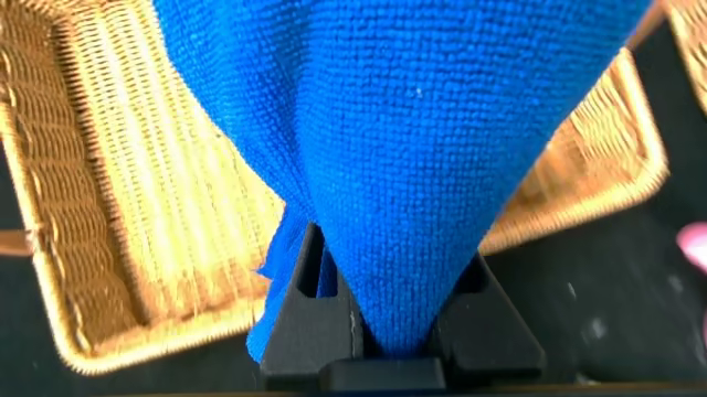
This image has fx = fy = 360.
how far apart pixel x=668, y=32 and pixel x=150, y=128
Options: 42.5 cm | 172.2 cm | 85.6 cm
42.5 cm

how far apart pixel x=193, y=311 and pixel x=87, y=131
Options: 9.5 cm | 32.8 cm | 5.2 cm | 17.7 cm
17.7 cm

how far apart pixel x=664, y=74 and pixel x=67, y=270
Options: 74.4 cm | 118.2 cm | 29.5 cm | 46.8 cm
46.8 cm

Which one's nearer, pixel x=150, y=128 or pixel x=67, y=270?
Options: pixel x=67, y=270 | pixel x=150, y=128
pixel x=67, y=270

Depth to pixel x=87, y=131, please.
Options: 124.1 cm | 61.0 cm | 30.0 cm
30.0 cm

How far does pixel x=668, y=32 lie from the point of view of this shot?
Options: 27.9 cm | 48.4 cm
27.9 cm

